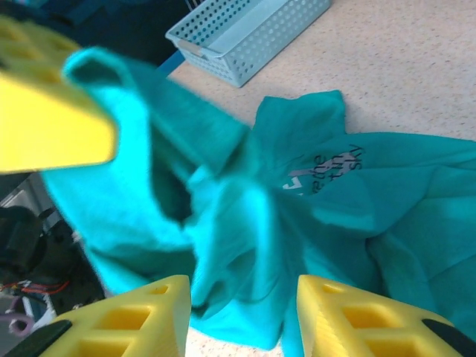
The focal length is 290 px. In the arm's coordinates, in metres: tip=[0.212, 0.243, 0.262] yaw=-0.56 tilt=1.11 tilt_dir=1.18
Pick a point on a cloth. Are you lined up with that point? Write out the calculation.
Cloth: pixel (243, 210)
Spot straight below the gripper: (328, 355)
Offset right in the image ~ 0.002 m
Offset up in the image ~ 0.027 m
Image right, in the arm's axes = (cos(yaw), sin(yaw)) = (cos(-0.56), sin(-0.56)) = (0.847, -0.531)
Image up, in the arm's axes = (-sin(yaw), cos(yaw)) = (0.531, 0.847)
Move = offset right * image right + offset up * image up = 0.002 * (0.847, -0.531) + 0.027 * (0.531, 0.847) = (0.016, 0.022) m
New position = tip + move = (0.212, 0.243) + (0.016, 0.022) = (0.228, 0.265) m
Distance to move = sqrt(0.016**2 + 0.022**2) = 0.027 m
Lined up (within 0.02 m)? 0.027 >= 0.02, so no
